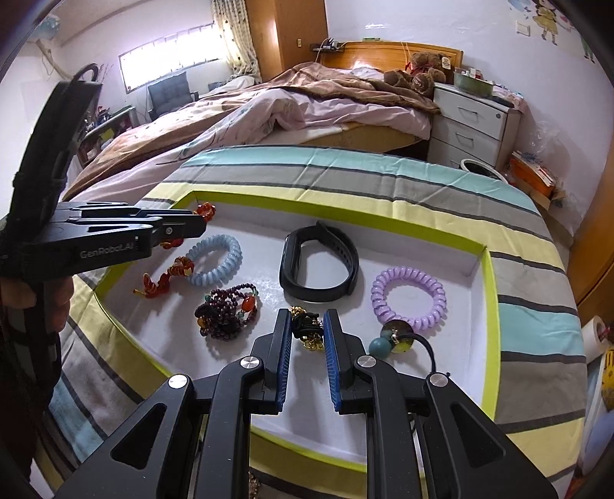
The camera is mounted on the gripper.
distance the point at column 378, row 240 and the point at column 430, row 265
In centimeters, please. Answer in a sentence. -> They're about 4.6 cm apart.
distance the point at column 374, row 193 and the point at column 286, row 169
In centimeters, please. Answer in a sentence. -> They're about 11.9 cm apart.
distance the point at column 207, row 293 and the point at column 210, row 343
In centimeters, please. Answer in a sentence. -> They're about 4.2 cm apart.
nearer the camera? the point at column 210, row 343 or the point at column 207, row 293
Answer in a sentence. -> The closer one is the point at column 210, row 343.
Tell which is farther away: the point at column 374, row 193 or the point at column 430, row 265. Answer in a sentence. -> The point at column 374, row 193, it's more distant.
